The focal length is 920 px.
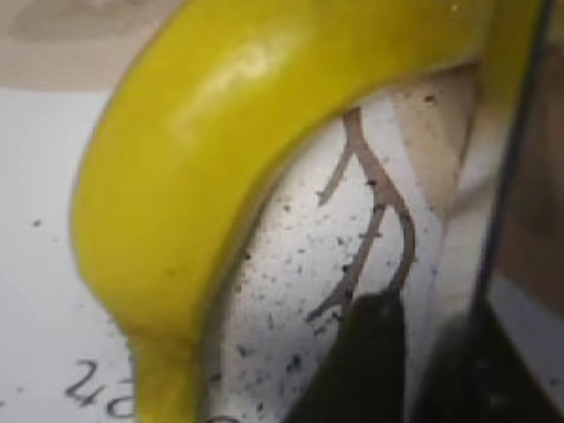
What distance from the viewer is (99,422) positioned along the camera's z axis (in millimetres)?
198

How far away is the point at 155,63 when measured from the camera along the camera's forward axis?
0.529 feet

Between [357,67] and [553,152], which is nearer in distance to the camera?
[357,67]

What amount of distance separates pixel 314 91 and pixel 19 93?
70mm

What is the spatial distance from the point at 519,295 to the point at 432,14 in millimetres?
63

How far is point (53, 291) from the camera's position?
0.20 m

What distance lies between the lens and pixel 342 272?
0.616 feet

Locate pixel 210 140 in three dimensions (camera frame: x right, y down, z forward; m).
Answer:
(-0.012, -0.012, 0.160)

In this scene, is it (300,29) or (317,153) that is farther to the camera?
(317,153)

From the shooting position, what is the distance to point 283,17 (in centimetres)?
15.5

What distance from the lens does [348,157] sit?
186mm

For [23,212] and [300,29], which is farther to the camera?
[23,212]

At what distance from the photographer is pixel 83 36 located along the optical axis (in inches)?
7.63

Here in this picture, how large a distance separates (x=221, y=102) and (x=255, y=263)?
0.04 metres

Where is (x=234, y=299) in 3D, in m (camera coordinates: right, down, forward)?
(-0.009, 0.017, 0.191)

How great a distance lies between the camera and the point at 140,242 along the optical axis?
16.7 centimetres

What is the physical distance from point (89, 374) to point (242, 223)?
0.05 metres

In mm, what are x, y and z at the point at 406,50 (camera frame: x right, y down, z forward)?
(21, -27, 155)

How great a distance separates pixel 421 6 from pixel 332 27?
0.01 metres

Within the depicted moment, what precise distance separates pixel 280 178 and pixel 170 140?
0.109 ft

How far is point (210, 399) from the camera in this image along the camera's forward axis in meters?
0.19
